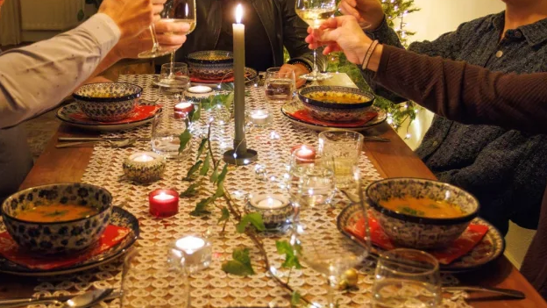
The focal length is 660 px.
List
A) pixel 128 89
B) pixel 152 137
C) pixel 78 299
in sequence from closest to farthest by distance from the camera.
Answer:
pixel 78 299
pixel 152 137
pixel 128 89

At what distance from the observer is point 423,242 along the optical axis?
3.83 ft

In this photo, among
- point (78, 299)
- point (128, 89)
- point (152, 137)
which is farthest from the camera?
point (128, 89)

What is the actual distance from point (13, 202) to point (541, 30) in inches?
63.1

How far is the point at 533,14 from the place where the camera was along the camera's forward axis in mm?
2128

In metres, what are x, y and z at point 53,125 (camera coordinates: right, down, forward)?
(-1.77, -0.23, 5.21)

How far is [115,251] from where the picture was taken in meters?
1.14

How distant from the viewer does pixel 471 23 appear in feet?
7.72

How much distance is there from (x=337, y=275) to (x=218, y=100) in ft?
3.45

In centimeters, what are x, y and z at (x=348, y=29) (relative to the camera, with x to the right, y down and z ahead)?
(21, -36, 187)

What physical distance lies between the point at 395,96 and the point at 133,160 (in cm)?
123

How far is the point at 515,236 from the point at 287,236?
1.90 metres

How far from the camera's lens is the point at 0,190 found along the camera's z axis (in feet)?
5.80

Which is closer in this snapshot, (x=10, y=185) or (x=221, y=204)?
(x=221, y=204)

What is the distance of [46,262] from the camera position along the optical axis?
3.59 ft

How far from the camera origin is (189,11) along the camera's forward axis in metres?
1.72

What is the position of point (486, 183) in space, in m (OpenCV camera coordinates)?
(0.64, 0.09, 2.02)

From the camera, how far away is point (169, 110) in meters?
1.95

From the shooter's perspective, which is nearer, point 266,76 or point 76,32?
point 76,32

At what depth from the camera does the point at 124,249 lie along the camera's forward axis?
1.15 meters

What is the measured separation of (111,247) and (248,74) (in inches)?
60.4

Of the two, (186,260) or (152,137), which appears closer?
(186,260)

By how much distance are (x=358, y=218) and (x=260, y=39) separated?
2107 millimetres
